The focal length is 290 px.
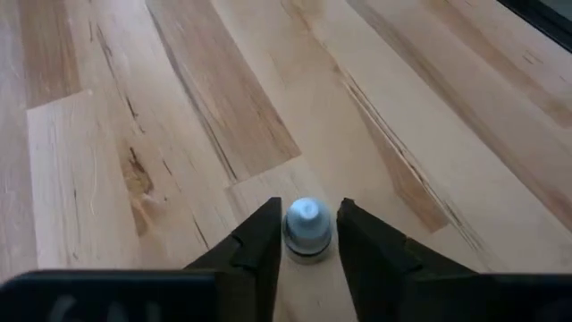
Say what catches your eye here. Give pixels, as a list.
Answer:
- tiny food coloring bottle (306, 227)

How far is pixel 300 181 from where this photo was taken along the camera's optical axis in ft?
0.475

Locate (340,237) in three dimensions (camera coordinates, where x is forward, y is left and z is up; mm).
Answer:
(100, -18, -26)

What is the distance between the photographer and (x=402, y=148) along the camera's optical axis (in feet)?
0.503

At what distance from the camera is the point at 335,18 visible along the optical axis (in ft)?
0.668

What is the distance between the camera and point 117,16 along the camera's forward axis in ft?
0.690

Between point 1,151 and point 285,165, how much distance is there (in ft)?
0.515

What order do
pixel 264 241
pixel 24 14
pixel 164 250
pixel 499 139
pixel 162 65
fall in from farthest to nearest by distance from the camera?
pixel 24 14 → pixel 162 65 → pixel 499 139 → pixel 164 250 → pixel 264 241

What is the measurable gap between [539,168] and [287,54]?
154mm

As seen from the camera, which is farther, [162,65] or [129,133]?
[162,65]

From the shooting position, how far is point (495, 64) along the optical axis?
0.590ft

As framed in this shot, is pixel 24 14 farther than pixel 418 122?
Yes

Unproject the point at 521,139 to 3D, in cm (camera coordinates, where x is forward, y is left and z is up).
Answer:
(15.5, -12.6, 1.3)

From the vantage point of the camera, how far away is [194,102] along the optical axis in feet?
0.559

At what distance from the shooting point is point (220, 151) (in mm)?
154

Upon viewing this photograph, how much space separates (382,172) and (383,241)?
8.0 centimetres

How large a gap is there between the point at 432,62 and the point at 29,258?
240 millimetres

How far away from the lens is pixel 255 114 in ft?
0.542
